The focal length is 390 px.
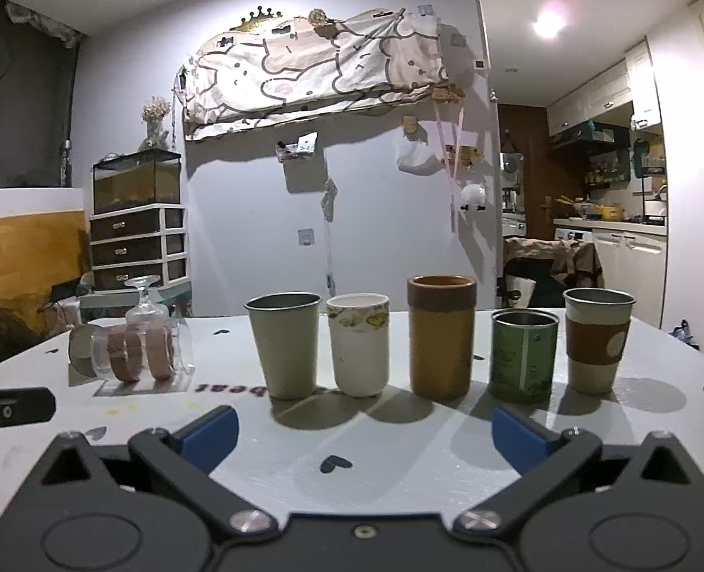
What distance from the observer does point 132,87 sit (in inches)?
52.44

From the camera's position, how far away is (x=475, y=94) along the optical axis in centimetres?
121.5

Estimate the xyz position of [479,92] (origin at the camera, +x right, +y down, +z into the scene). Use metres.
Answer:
(0.439, -0.690, 1.212)

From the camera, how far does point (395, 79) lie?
1208 mm

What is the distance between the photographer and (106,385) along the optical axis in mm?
445

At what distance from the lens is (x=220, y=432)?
115mm

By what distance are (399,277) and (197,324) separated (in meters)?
0.790

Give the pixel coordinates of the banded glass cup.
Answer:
[142,352]

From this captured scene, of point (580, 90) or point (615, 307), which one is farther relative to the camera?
point (580, 90)

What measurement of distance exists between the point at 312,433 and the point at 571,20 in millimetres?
2292

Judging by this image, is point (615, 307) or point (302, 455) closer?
point (302, 455)

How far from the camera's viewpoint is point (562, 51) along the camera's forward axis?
6.158 feet

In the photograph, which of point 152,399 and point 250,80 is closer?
point 152,399

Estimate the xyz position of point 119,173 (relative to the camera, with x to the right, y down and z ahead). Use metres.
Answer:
(-0.853, -0.426, 1.219)

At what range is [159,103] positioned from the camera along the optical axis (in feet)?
4.042

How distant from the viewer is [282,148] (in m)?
1.297

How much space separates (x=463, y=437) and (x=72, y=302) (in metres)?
1.415

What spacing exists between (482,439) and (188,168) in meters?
1.424
